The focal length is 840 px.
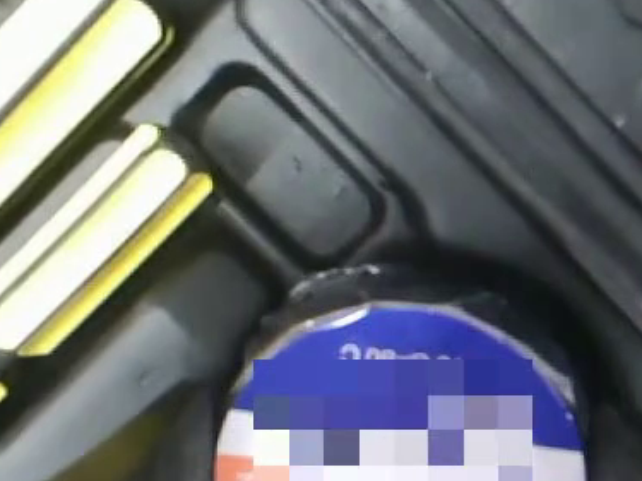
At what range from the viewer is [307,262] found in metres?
0.14

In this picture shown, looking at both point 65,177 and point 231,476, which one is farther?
point 65,177

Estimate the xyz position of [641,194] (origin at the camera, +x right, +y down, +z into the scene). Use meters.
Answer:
(0.045, -0.007, 0.117)

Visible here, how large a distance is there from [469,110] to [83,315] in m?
0.07

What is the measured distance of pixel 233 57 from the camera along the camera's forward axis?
0.14 meters

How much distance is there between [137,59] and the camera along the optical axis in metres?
0.13

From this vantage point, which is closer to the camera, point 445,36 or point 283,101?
point 445,36

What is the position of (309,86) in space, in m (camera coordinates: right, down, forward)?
(-0.002, -0.022, 0.122)

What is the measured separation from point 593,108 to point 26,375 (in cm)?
9.6

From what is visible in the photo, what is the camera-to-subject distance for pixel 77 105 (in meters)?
0.13

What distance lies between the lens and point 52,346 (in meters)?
0.14

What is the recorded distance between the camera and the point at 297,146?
5.62 inches

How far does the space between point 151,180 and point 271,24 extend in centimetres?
2.9

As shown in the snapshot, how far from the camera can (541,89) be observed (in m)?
0.12

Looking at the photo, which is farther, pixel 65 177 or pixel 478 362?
pixel 65 177

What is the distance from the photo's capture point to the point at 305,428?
11.2 cm

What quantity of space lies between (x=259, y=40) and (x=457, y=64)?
0.094 ft

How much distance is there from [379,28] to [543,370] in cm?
5.2

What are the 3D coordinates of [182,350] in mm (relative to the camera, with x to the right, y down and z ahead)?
(-22, 17, 134)

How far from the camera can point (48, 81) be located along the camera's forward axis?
0.13m

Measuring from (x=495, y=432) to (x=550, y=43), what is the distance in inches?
2.10
